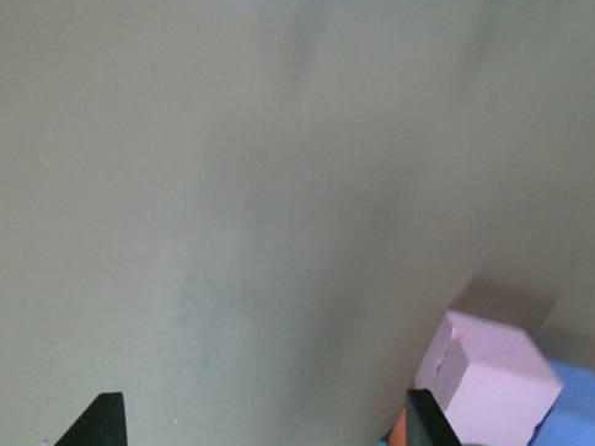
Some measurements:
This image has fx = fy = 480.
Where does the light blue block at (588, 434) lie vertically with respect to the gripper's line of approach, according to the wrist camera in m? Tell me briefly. 0.086m down.
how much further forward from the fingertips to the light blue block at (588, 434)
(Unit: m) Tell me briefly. The light blue block at (588, 434): 0.116m.
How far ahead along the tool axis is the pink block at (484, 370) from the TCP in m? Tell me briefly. The pink block at (484, 370): 0.108m.
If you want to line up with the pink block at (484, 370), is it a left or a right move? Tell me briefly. My answer: right.
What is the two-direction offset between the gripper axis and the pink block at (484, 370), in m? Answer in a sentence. The gripper should go 0.121m right and 0.040m down.
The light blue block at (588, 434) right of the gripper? yes
